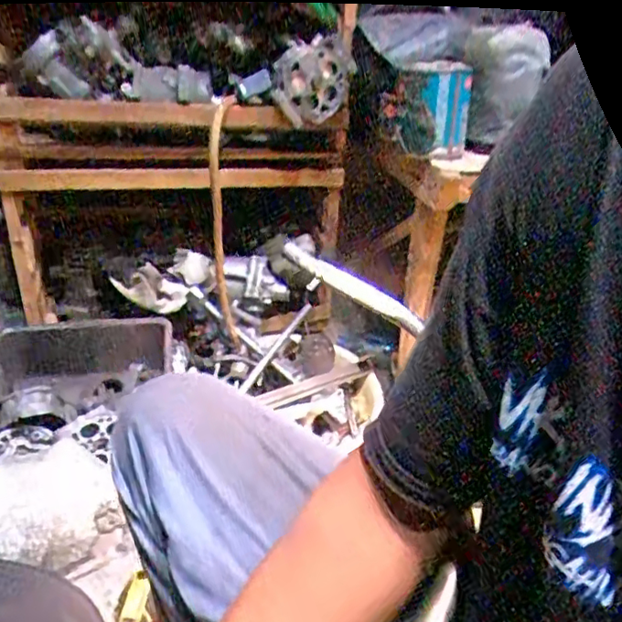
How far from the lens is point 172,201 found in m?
1.104

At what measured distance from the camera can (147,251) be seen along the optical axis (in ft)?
3.719

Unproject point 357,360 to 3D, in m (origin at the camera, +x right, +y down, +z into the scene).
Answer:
(0.092, 0.099, 1.174)

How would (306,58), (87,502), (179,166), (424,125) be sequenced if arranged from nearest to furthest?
(87,502)
(424,125)
(306,58)
(179,166)

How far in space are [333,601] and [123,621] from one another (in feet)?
1.700

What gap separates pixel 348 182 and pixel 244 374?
0.412 meters

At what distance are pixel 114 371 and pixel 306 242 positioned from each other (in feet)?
1.459

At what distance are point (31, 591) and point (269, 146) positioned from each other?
738 millimetres

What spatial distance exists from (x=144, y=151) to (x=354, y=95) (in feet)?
1.232

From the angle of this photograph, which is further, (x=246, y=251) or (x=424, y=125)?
(x=246, y=251)

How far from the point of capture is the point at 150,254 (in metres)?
1.133

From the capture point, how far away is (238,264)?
115.2 cm

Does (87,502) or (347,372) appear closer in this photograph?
(87,502)

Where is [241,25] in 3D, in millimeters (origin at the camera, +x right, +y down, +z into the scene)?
(-118, -483, 1002)

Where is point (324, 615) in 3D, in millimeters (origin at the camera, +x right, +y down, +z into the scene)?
(8, 193, 376)

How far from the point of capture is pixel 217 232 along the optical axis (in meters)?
1.116

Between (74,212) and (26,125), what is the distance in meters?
0.192

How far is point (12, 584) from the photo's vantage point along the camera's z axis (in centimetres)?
69.3

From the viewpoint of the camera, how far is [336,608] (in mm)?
377

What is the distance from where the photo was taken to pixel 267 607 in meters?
0.380

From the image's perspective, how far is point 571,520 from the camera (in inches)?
10.04

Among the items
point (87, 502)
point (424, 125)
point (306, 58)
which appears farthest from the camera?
point (306, 58)

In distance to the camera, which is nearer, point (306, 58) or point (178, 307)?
point (306, 58)
